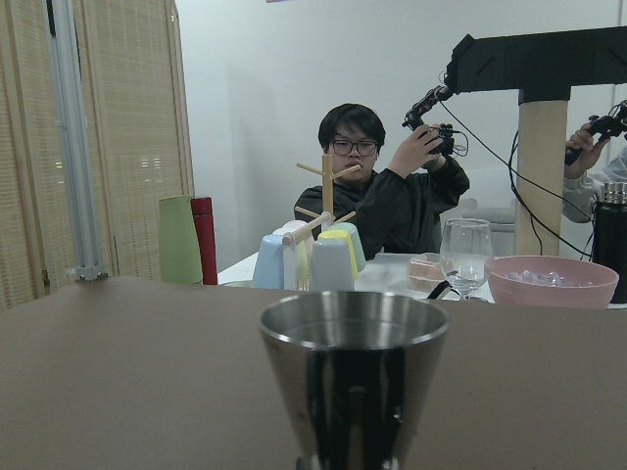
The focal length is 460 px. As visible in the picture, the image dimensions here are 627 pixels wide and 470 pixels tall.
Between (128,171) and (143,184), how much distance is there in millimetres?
90

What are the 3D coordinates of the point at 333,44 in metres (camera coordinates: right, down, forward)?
(0.103, -1.024, 2.415)

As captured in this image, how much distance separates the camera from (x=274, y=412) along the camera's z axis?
0.367 m

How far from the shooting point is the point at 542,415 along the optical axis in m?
0.348

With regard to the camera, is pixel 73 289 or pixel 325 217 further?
pixel 325 217

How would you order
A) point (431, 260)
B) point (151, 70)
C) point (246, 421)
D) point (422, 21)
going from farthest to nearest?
point (422, 21), point (151, 70), point (431, 260), point (246, 421)

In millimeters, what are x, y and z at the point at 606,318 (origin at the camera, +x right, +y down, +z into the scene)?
(339, 94, 526)

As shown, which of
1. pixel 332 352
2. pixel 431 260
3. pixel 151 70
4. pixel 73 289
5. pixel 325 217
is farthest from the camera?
pixel 151 70

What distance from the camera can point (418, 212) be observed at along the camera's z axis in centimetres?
142.3

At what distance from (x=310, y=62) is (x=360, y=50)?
274 millimetres

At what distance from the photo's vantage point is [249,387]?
1.330 feet

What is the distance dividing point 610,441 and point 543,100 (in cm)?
93.3

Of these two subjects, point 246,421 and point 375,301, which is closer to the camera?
point 375,301

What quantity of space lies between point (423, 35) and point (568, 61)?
1423 millimetres

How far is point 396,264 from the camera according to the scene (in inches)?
46.97

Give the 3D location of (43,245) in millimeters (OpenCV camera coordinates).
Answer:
(-689, 19, 1158)

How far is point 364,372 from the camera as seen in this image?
3.75 inches

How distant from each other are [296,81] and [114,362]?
7.440 ft

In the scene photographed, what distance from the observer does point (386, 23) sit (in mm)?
2331

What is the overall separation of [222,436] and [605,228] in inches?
31.97

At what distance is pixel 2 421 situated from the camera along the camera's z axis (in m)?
0.363

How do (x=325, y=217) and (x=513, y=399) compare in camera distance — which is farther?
(x=325, y=217)

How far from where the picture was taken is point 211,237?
0.848 m
